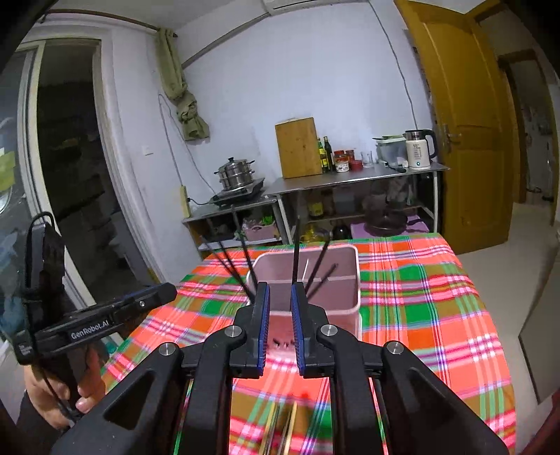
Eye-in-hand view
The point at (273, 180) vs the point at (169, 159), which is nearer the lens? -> the point at (169, 159)
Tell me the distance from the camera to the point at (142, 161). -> about 1.17 meters
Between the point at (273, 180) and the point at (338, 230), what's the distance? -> about 0.67 meters
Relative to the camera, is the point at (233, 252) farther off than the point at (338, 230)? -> nope
